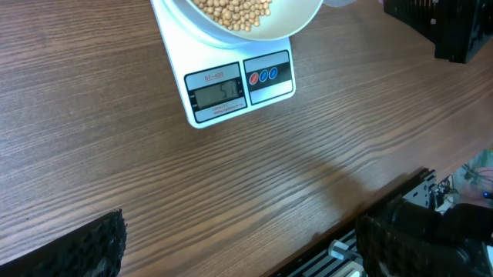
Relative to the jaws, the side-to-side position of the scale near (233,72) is 0.6 in to the left.
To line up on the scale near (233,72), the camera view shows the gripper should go up.
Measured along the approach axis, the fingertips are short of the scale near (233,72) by 8.8 in.
